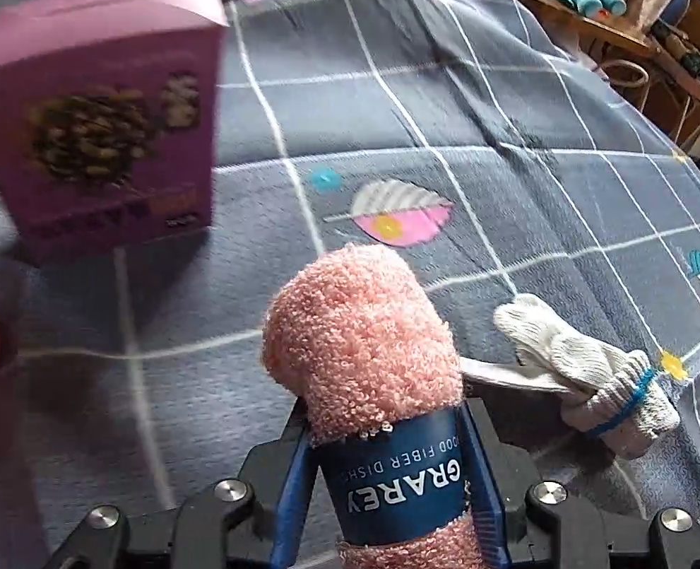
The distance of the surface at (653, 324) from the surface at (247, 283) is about 0.276 m.
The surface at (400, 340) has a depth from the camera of 0.106 m.
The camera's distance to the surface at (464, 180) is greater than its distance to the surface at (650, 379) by 0.115 m.
